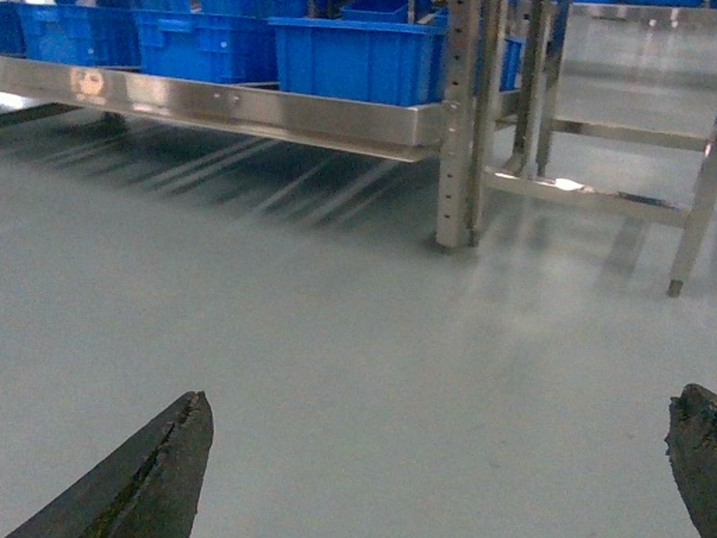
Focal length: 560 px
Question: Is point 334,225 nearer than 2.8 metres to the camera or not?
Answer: yes

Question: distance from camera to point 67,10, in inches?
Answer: ~64.1 inches

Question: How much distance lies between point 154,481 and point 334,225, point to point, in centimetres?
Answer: ~146.9 centimetres

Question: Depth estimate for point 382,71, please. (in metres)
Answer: ~1.141 metres

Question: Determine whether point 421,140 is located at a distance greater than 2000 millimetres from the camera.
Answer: no

